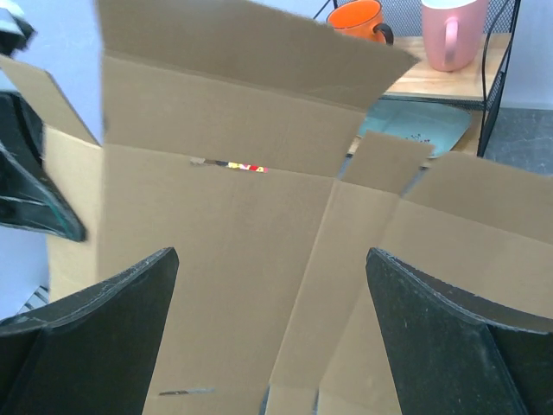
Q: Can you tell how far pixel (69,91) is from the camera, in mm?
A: approximately 770 millimeters
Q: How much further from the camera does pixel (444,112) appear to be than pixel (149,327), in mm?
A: approximately 518 millimeters
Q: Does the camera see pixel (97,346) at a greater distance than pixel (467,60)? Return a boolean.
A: false
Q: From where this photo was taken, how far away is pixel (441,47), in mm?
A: approximately 469 millimeters
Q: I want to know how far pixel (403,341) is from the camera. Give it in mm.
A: approximately 107 millimeters
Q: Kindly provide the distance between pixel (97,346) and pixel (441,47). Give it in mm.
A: approximately 542 millimeters
